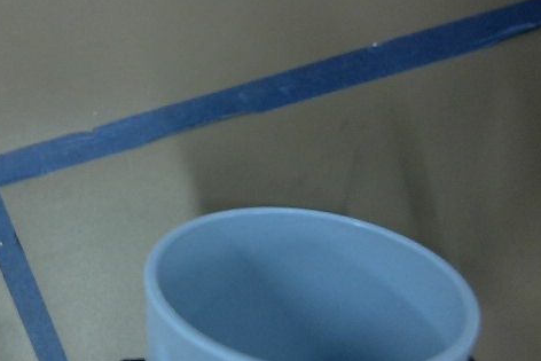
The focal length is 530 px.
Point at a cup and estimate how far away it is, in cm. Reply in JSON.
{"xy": [312, 334], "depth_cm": 16.8}
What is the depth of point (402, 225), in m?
0.174
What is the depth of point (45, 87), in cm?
16.7
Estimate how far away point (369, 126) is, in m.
0.167
